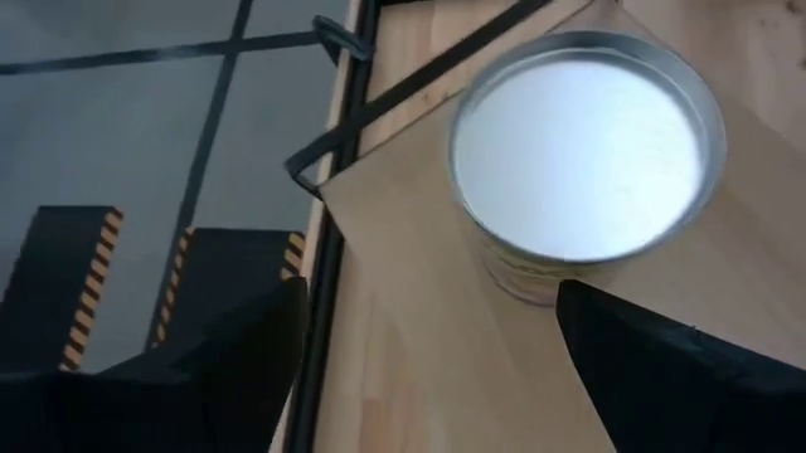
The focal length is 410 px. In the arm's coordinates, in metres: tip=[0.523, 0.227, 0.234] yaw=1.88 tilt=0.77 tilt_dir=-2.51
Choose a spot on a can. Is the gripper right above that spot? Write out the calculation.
Can: pixel (588, 144)
Where the gripper would land: (484, 337)
Offset right in the picture ≈ 0.040 m
Offset up in the picture ≈ 0.038 m
Picture right, in the arm's axes = (cos(yaw), sin(yaw)) = (cos(1.88), sin(1.88)) = (-0.304, 0.953)
Picture up, in the arm's axes = (-sin(yaw), cos(yaw)) = (-0.953, -0.304)
Move = offset right * picture right + offset up * picture up = 0.040 * (-0.304, 0.953) + 0.038 * (-0.953, -0.304) = (-0.048, 0.027) m
Goal = tip + move = (0.523, 0.227) + (-0.048, 0.027) = (0.475, 0.254) m
Distance to move = sqrt((-0.048)^2 + 0.027^2) = 0.055 m
Lined up (within 0.02 m)? 0.055 >= 0.02, so no
